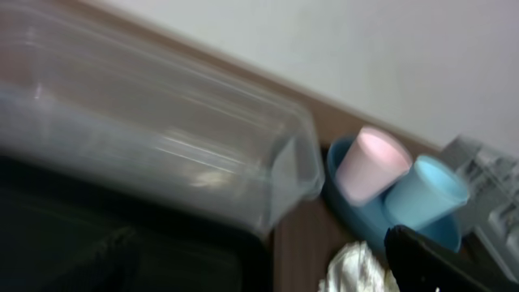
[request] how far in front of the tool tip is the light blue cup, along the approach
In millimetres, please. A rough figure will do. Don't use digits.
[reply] One hundred ninety-six millimetres
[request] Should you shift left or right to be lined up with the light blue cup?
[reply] Right
